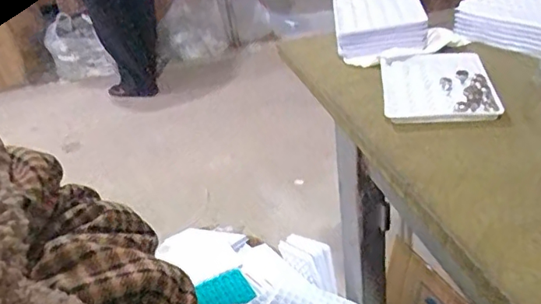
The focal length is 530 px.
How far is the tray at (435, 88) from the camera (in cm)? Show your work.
Endpoints: (383, 97), (497, 92)
Actual size ≈ 10.2 cm
Apparent size = √((497 - 383)² + (97 - 92)²) = 114 px
Distance from the camera = focal length × actual size / apparent size = 530 × 10.2 / 114 = 47.4 cm
